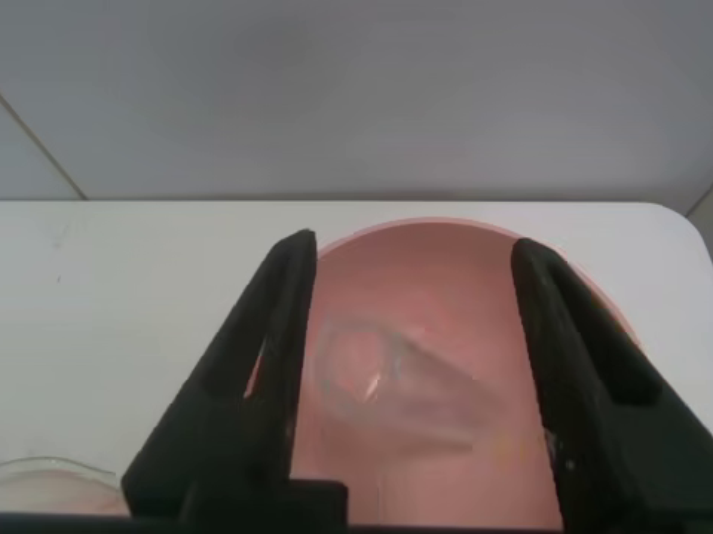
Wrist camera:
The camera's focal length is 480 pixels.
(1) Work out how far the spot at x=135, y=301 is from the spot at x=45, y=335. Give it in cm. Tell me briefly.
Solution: The Euclidean distance from the spot at x=135, y=301 to the spot at x=45, y=335 measures 5.0 cm.
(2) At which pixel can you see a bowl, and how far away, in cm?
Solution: x=421, y=297, 23.0 cm
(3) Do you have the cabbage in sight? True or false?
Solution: False
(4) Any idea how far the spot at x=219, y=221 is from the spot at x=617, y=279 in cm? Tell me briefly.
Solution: As the crow flies, the spot at x=219, y=221 to the spot at x=617, y=279 is 24.0 cm.
